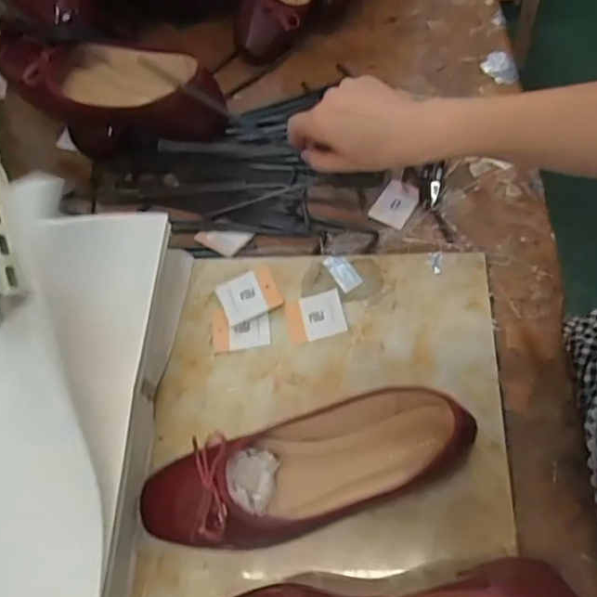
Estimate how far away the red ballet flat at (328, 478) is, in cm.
40.0
